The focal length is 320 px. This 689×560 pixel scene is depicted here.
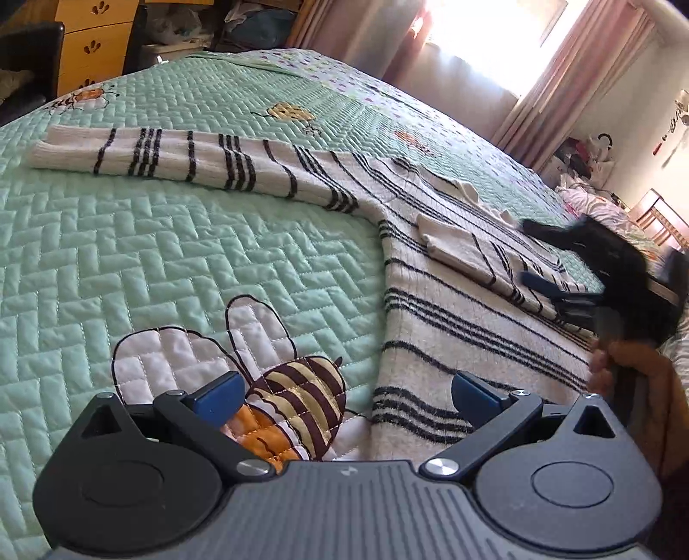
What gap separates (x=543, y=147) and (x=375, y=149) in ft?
7.355

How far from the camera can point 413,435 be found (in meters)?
0.166

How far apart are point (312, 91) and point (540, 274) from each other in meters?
0.601

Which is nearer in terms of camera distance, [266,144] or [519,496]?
[519,496]

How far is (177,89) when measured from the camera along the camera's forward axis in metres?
0.358

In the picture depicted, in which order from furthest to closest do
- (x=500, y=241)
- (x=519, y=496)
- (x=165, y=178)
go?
(x=500, y=241) > (x=165, y=178) > (x=519, y=496)

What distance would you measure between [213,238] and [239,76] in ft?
1.651

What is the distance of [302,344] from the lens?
192 mm

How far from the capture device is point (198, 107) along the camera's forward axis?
0.341m

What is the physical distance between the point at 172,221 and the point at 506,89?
2.540 meters

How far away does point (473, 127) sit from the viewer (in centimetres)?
202.8

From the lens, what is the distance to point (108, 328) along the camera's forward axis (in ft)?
0.452

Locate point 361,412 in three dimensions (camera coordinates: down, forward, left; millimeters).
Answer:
(66, 178, -7)

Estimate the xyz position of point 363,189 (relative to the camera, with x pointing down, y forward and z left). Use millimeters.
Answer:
(-118, 338, -16)

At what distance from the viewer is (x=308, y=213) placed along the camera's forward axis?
0.941 ft

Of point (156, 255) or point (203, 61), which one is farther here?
point (203, 61)

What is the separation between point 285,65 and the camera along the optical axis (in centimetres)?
76.3

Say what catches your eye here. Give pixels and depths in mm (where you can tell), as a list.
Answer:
- headboard (659, 215)
- embroidered bee (275, 396): 161 mm
- green quilted bedspread (172, 241): 196 mm
